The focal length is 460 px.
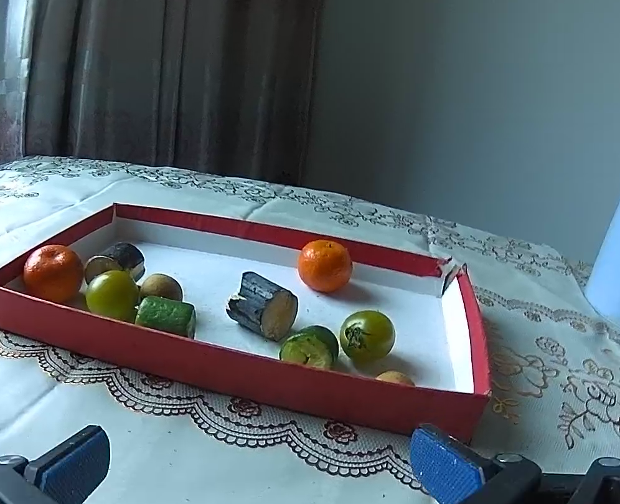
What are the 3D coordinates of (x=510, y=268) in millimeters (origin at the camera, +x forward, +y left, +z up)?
(527, -243, -13)

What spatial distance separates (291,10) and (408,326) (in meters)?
1.181

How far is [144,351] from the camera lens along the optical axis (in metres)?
0.233

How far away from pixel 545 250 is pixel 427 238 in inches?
8.14

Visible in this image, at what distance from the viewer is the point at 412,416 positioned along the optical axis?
22.3 cm

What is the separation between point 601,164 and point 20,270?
113.4 cm

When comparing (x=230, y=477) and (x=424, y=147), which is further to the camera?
(x=424, y=147)

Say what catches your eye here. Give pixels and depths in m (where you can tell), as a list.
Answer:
- shallow red box (239, 368): 0.226 m
- lace doily (265, 427)

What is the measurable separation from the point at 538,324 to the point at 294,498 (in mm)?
310

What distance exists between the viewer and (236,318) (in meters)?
0.296

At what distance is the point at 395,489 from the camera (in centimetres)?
19.4

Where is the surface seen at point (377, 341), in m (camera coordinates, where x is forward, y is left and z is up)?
(0.274, -0.041, -0.053)

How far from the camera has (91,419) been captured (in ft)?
0.663

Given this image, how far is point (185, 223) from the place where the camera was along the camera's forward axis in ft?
1.337

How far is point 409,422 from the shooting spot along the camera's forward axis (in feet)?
0.737

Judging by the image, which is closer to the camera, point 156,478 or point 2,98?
point 156,478

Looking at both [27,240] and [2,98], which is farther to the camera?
[2,98]

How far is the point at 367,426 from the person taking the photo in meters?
0.230
